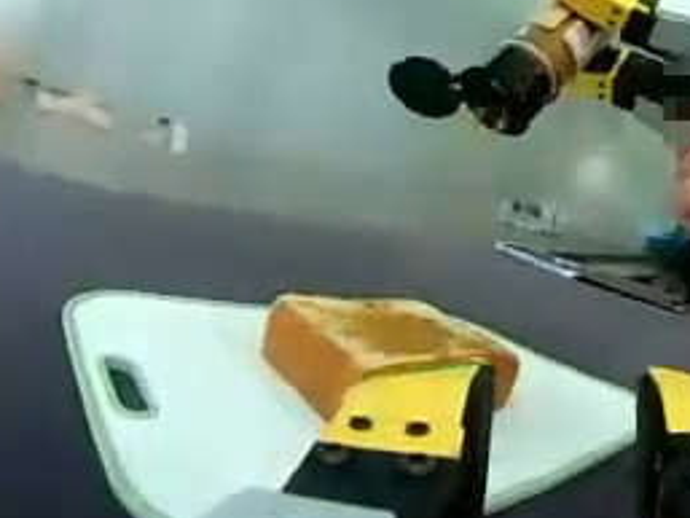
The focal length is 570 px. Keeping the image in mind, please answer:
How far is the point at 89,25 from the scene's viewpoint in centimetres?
53.6

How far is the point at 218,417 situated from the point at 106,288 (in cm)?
14.1

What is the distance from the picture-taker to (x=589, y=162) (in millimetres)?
1182

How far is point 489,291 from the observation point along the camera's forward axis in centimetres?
58.3

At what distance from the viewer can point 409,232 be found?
2.946ft

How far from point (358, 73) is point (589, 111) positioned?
2.088 ft

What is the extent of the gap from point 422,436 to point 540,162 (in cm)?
107.2

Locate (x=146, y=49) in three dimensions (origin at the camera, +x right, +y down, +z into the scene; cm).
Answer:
(-23.7, -21.1, 58.4)

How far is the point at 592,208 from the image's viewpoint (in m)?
1.246

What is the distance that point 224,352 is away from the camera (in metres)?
0.278

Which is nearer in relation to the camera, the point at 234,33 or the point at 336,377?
the point at 336,377

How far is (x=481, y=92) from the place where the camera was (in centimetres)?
25.3

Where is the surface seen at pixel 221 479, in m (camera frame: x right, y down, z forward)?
(-0.046, 0.073, 0.177)

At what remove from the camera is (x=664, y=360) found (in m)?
0.414

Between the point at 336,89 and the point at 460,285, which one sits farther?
the point at 336,89

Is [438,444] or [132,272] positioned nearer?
[438,444]

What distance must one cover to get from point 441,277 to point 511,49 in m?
0.385

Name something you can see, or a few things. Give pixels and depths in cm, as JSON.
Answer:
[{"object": "white cutting board", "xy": [186, 393], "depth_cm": 22.7}]
